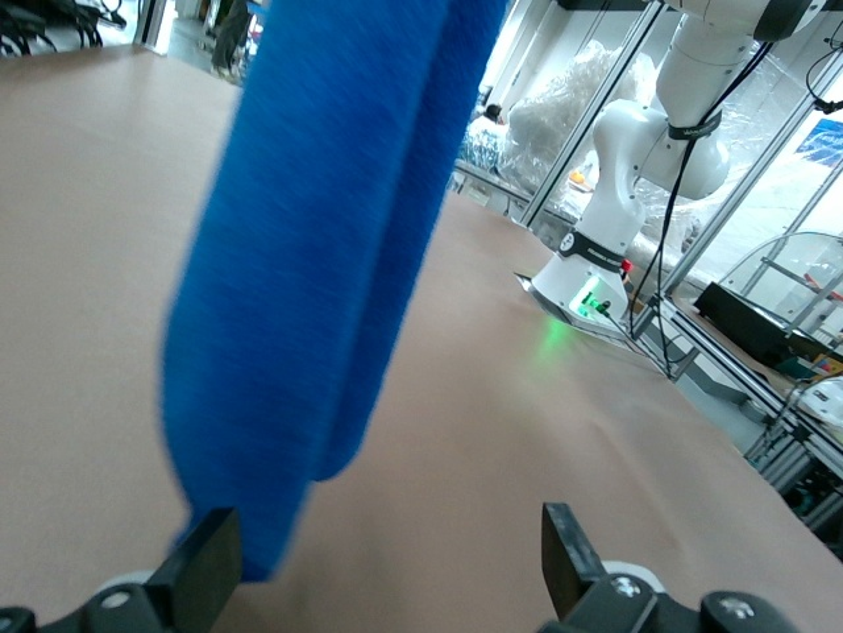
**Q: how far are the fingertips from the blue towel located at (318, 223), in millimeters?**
94 mm.

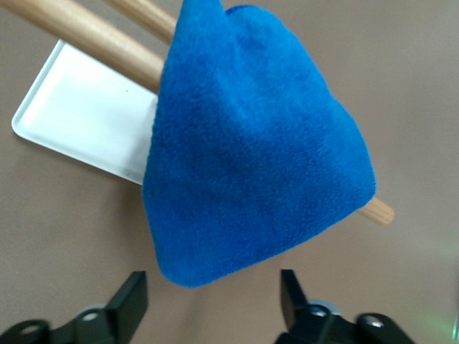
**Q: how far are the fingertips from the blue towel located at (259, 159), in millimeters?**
82 mm.

